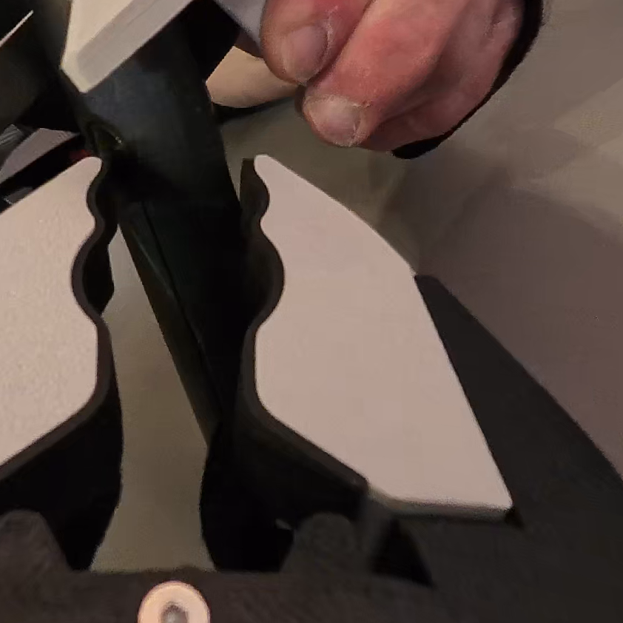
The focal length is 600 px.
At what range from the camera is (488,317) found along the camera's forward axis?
0.653 feet

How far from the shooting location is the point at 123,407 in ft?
0.84

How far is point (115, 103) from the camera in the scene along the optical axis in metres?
0.11

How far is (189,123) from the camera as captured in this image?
115 mm

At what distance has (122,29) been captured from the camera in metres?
0.09

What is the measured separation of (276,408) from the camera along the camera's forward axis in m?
0.08
